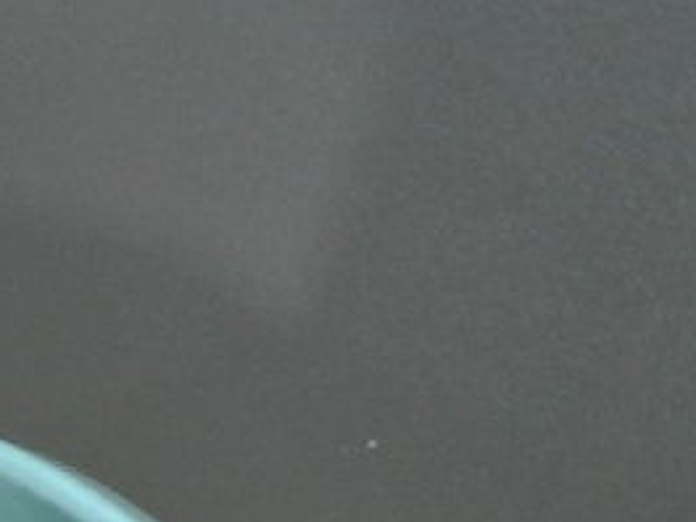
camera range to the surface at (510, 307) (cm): 17.4
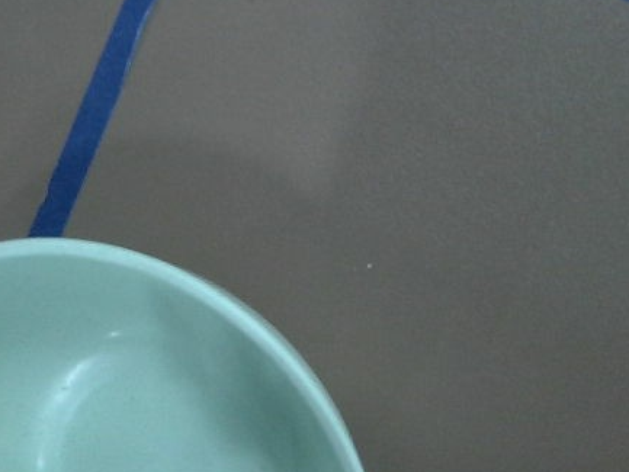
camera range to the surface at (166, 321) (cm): 17.4
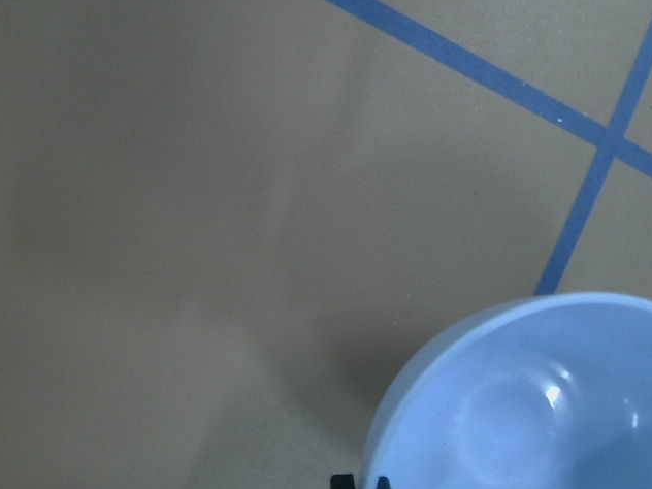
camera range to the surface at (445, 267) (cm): 21.1
